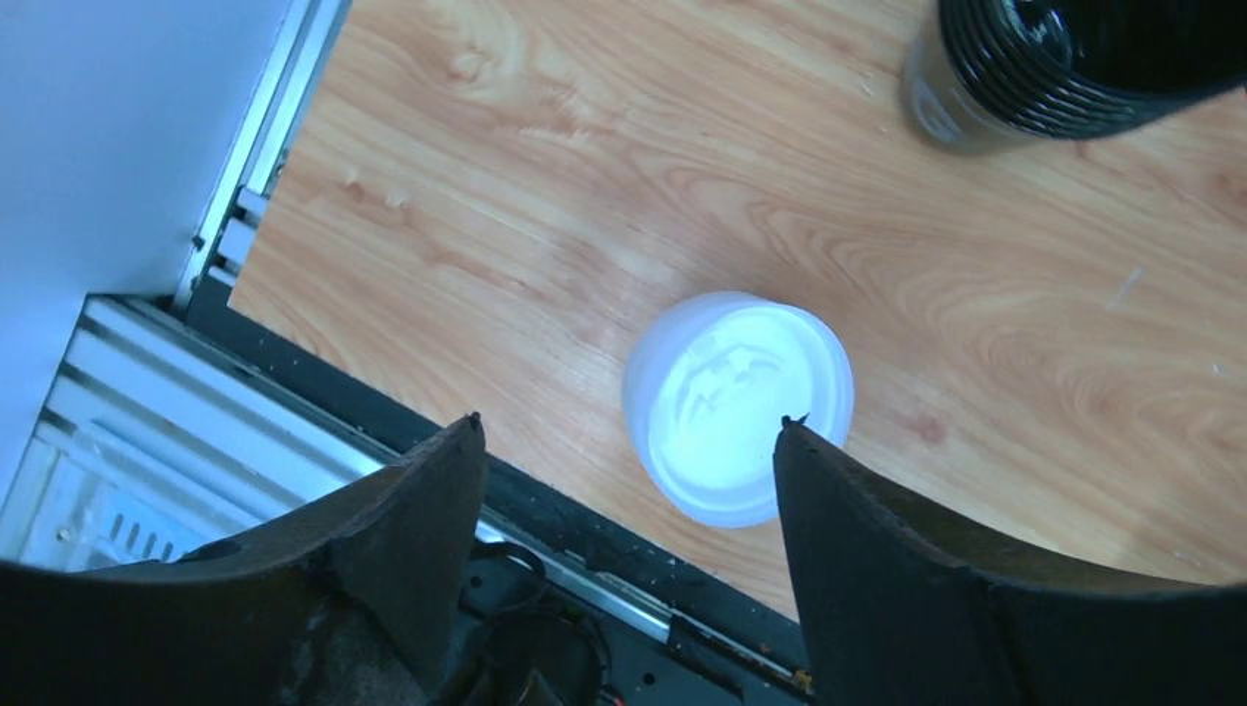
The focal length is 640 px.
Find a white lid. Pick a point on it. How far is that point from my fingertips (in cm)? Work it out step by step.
Where the fingertips would meet: pixel (629, 433), depth: about 14.9 cm
White lid: pixel (738, 361), depth: about 25.2 cm
Forward = object depth - fingertip depth = 25.2 - 14.9 = 10.3 cm
Right of the fingertips: about 4.2 cm
Down from the fingertips: about -1.7 cm
Distance = sqrt(forward^2 + right^2 + down^2) = sqrt(10.3^2 + 4.2^2 + (-1.7)^2) = 11.3 cm
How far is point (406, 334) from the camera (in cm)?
32.6
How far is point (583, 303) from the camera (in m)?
0.313
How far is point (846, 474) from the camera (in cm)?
10.8
